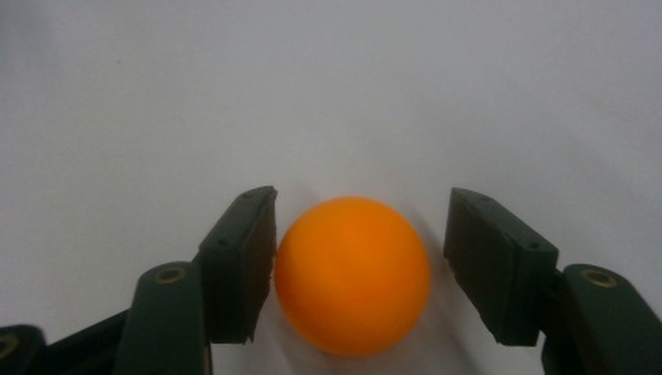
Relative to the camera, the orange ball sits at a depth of 3.0 in.
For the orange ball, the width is 1.4 in.
